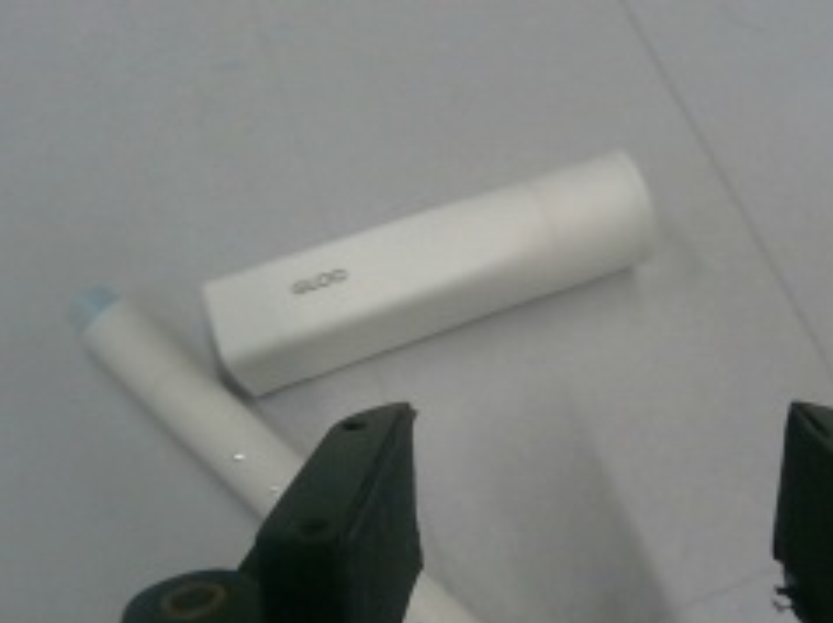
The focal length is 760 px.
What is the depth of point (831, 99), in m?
0.190
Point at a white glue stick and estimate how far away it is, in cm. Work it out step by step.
Position in the image: (463, 260)
Endpoints: (219, 343), (648, 202)
Size in the image = √((648 − 219)² + (343 − 202)²) = 452 px
Physical size ≈ 8.7 cm
Depth = focal length × physical size / size in the image = 760 × 8.7 / 452 = 14.6 cm
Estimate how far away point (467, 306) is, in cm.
15.3
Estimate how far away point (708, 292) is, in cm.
17.1
